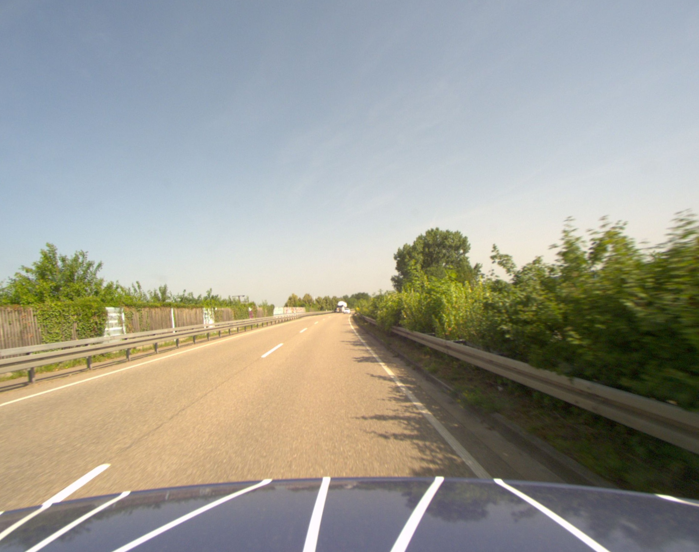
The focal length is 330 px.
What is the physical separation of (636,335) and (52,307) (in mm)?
15907

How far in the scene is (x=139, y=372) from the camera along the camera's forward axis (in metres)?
9.08

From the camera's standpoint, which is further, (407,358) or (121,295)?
(121,295)

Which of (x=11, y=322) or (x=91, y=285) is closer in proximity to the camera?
(x=11, y=322)

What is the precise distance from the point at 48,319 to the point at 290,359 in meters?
8.93

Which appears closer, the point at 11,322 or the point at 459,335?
the point at 459,335

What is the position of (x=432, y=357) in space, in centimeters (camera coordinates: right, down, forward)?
(212, 214, 869)

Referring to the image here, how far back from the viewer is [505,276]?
18.7 feet

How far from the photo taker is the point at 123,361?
1349cm

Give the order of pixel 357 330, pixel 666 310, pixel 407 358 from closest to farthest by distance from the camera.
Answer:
pixel 666 310 < pixel 407 358 < pixel 357 330

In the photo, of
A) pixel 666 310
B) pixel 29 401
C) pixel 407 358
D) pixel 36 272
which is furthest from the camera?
pixel 36 272

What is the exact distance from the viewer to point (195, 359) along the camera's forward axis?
11.2 m

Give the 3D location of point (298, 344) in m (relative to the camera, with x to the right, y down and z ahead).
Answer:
(-2.37, 3.17, 14.90)

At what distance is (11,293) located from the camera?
12.3 m

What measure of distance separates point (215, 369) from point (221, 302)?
2429 centimetres

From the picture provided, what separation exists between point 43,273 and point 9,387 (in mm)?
6296

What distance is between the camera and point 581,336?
11.1 ft

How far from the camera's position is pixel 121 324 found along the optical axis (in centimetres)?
1535

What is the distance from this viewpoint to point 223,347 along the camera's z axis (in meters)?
14.8

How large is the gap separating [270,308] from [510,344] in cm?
4486

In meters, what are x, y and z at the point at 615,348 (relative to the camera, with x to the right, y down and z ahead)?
(2.18, 0.61, 2.87)

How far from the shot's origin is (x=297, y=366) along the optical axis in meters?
9.29

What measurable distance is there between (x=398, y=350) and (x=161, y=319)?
1524cm
